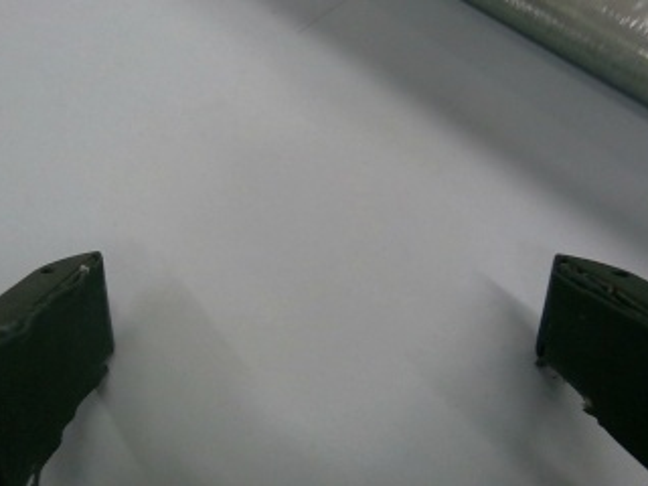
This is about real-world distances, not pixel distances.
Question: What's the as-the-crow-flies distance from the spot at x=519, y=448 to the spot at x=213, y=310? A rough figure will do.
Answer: They're about 7cm apart.

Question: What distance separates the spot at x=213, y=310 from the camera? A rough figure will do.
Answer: About 10cm from the camera.

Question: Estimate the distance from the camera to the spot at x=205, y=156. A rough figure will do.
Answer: 12cm, roughly.

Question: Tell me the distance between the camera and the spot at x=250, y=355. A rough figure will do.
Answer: About 10cm from the camera.

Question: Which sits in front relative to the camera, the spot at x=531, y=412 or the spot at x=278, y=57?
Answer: The spot at x=531, y=412 is in front.

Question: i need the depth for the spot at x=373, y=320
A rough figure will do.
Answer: Approximately 10cm.

